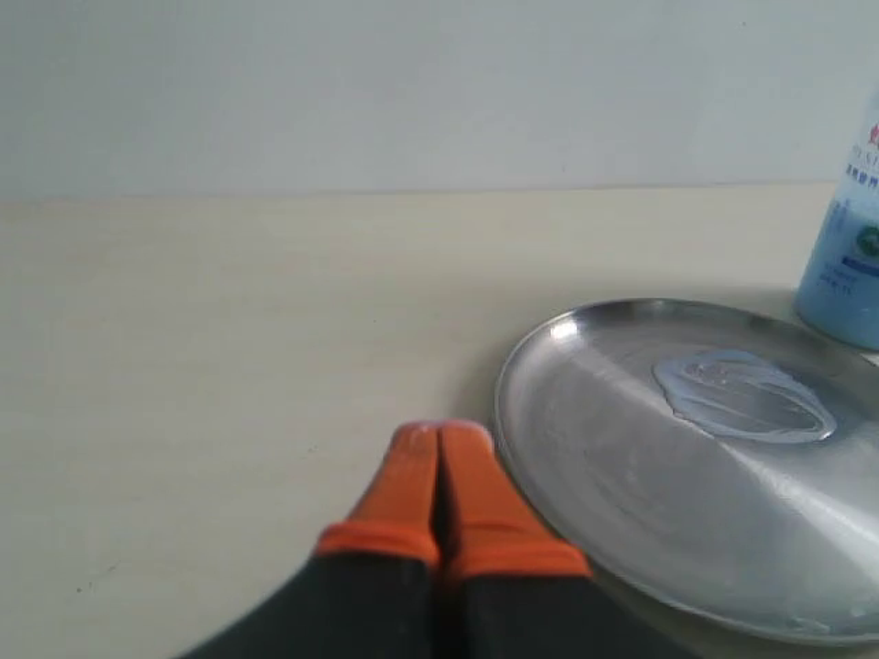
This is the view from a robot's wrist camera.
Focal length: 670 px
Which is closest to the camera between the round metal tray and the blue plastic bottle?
the round metal tray
